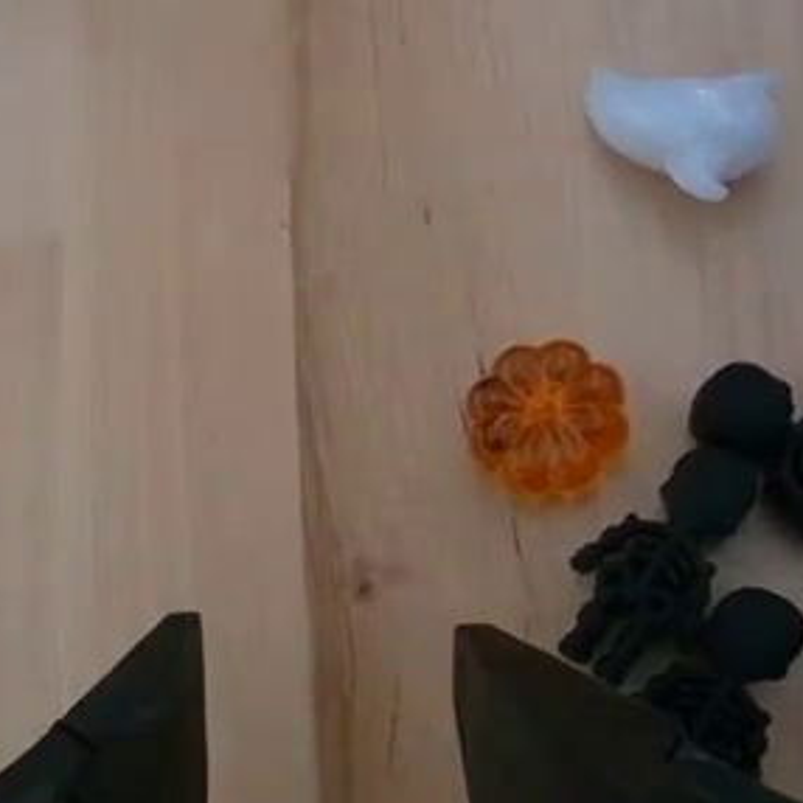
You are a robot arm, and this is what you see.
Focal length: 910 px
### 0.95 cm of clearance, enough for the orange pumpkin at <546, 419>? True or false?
false

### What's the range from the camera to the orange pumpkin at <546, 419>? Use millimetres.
130 mm

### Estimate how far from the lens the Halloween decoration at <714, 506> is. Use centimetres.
11.9 cm

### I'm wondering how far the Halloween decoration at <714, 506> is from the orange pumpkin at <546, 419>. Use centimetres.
2.5 cm

